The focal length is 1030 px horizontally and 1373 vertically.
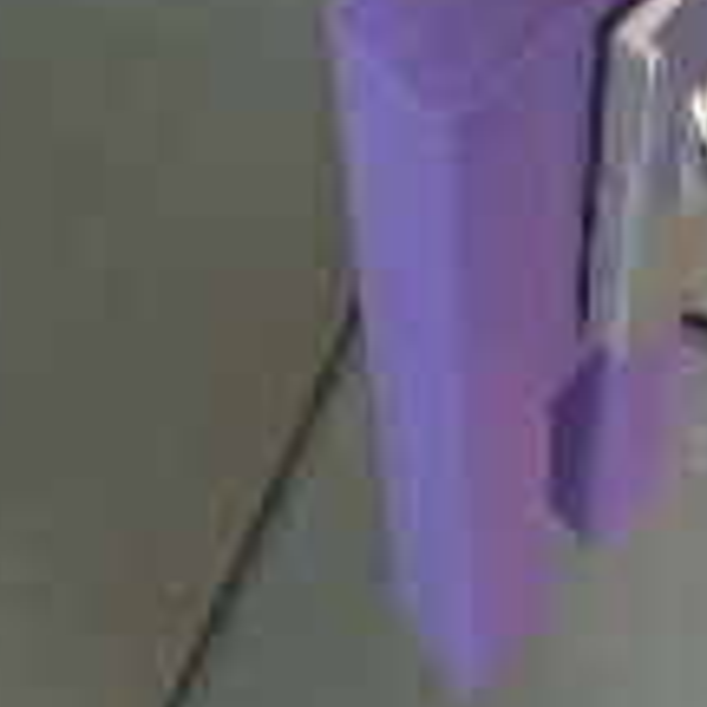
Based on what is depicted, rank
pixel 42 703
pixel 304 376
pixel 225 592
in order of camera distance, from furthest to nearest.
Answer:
pixel 304 376, pixel 225 592, pixel 42 703

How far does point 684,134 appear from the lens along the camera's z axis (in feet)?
0.434

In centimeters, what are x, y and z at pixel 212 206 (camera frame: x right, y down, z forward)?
(-5.0, -4.0, 39.3)

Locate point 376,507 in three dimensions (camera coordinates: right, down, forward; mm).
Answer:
(9, 44, 392)

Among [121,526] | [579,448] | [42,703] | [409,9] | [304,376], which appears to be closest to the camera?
[409,9]

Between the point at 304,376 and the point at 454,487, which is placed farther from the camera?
the point at 304,376

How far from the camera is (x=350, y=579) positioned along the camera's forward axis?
14.87 inches

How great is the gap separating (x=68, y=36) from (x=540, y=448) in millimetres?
252

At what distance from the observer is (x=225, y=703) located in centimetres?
35.8

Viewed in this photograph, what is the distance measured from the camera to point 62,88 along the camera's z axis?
14.23 inches

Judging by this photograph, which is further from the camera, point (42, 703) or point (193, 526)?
point (193, 526)

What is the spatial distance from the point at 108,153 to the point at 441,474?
0.783 ft

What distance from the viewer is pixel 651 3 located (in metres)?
0.127

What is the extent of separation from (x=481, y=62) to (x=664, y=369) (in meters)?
0.079

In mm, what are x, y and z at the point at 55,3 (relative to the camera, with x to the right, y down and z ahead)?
(-98, -87, 365)

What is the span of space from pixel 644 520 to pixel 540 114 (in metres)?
0.274

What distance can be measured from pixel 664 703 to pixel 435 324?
0.791ft

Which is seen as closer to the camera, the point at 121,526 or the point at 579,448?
the point at 579,448

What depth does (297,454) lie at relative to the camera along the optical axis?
1.337 feet

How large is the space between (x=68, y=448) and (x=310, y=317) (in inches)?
4.29

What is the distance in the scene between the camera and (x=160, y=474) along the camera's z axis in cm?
36.3

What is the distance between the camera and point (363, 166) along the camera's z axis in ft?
0.451

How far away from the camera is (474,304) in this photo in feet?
0.450
